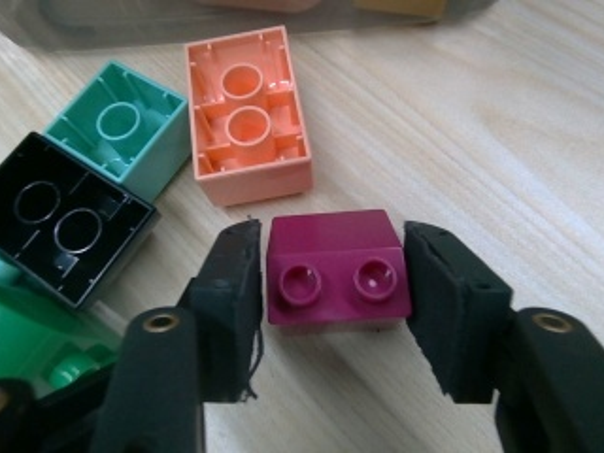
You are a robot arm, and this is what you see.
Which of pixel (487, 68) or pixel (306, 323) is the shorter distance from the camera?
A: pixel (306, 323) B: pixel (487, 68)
A
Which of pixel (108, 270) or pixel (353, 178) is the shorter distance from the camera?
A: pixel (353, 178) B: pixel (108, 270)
B
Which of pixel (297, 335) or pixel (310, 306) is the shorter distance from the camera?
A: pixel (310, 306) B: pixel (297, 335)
A
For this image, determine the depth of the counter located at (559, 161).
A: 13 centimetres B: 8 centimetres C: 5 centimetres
A
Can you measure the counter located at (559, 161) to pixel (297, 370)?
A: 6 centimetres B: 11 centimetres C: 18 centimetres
B
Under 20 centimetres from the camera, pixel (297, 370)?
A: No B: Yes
B
